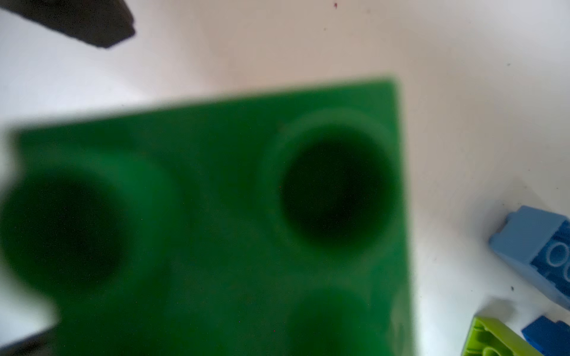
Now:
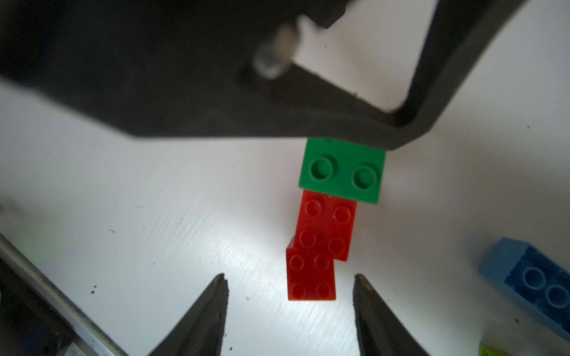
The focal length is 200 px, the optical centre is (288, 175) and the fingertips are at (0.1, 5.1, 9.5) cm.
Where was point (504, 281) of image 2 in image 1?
[530, 262]
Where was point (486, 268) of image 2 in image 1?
[497, 242]
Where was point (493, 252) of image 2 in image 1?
[509, 224]
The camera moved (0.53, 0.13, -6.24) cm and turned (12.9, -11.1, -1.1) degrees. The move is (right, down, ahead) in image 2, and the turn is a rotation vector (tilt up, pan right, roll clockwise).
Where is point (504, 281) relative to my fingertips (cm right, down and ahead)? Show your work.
Match in image 1: (530, 262)
Lens distortion: small
Without the rotation = (530, 262) rotated by (-12.9, 11.1, 1.1) degrees = (721, 381)
Shift in x = 721 - 504 = 217 px
Pixels from centre = 721 - 288 = 433 px
Depth = (focal length * move right - pixels from centre * move ahead) / shift = (200 * 0.53 - 433 * (-6.24)) / 217 = (106 - (-2701.92)) / 217 = 2807.92 / 217 = 12.9 cm
Right of the camera ~ 14.0 cm
Down from the camera ~ 6.4 cm
From the fingertips = (right, down, depth) - fingertips = (14.0, 6.4, 12.9) - (0.1, 5.1, 9.5) = (13.9, 1.3, 3.4) cm
If I closed now, would that point be between the fingertips? no
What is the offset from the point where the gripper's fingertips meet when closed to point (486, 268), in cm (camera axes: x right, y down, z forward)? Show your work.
Match in image 1: (497, 242)
Lens distortion: small
Without the rotation = (497, 242) rotated by (-12.9, 11.1, 1.1) degrees = (641, 336)
Shift in x = 641 - 486 = 155 px
Pixels from centre = 641 - 288 = 353 px
Depth = (focal length * move right - pixels from centre * move ahead) / shift = (200 * 0.53 - 353 * (-6.24)) / 155 = (106 - (-2202.72)) / 155 = 2308.72 / 155 = 14.9 cm
Right of the camera ~ 14.8 cm
Down from the camera ~ 6.5 cm
From the fingertips = (right, down, depth) - fingertips = (14.8, 6.5, 14.9) - (0.1, 5.1, 9.5) = (14.7, 1.4, 5.4) cm
If I closed now, would that point be between the fingertips? no
